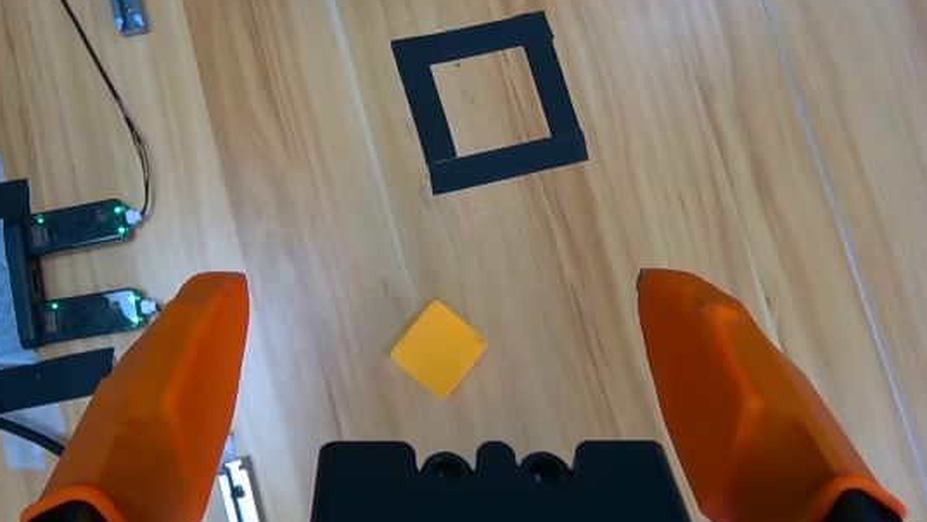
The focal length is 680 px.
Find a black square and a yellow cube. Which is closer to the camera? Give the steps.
Black square: at (528, 30), depth ≈ 43.7 cm
Yellow cube: at (440, 346), depth ≈ 38.2 cm
Compare the depths: 38.2 < 43.7
Answer: yellow cube
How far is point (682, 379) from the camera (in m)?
0.12
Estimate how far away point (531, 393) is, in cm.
40.6
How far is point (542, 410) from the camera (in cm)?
40.5
